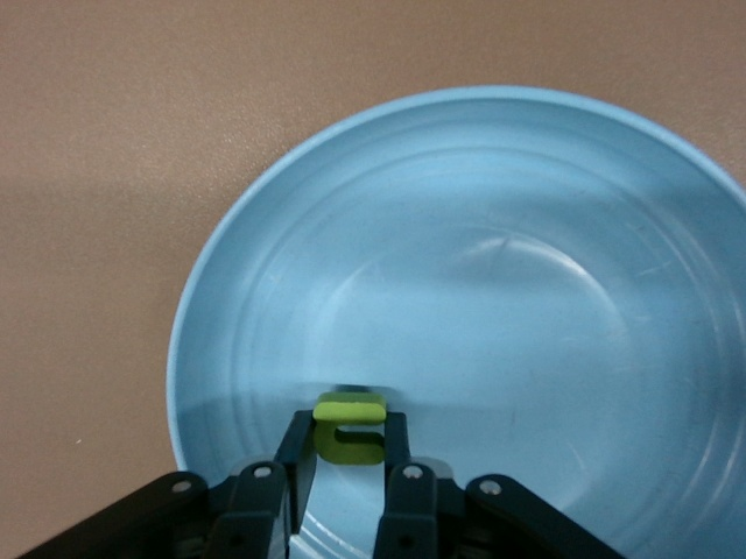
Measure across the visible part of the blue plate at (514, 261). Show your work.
Actual span: about 13.0 cm
Edge pixels: (453, 469), (522, 88)
Apparent span = sqrt((522 - 453)^2 + (469 - 88)^2) = 387 px
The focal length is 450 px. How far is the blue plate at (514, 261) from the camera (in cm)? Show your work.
Depth = focal length * actual span / apparent span = 450 * 13.0 / 387 = 15.1 cm
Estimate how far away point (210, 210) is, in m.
0.16
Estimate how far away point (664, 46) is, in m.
0.14
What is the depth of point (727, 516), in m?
0.15
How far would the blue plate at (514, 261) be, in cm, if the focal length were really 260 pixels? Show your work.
Depth = focal length * actual span / apparent span = 260 * 13.0 / 387 = 8.7 cm
